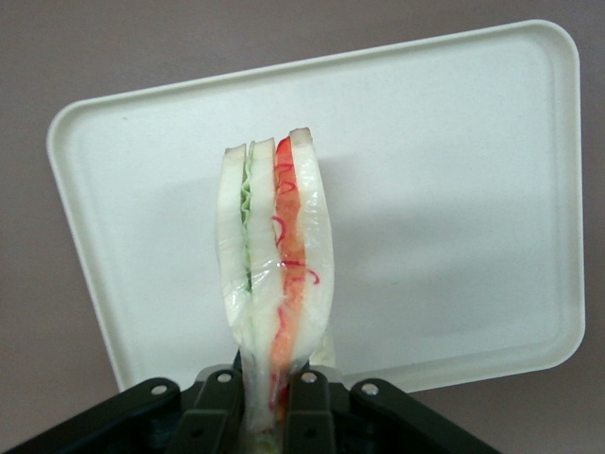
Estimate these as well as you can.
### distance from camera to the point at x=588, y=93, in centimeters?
26.4 centimeters

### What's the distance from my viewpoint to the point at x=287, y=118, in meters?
0.263 meters

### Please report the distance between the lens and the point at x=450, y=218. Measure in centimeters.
27.9 centimeters

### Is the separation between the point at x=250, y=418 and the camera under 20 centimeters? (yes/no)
Yes

